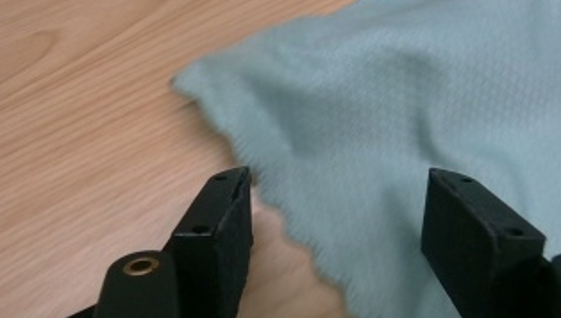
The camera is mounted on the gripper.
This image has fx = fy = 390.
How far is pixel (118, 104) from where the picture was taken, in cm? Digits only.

13.3

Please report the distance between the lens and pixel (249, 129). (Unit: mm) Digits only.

105

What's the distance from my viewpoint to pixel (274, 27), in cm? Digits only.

14.1

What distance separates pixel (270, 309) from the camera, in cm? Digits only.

10.0

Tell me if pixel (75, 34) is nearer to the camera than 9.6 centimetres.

No.

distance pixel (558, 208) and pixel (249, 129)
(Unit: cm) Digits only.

9.2

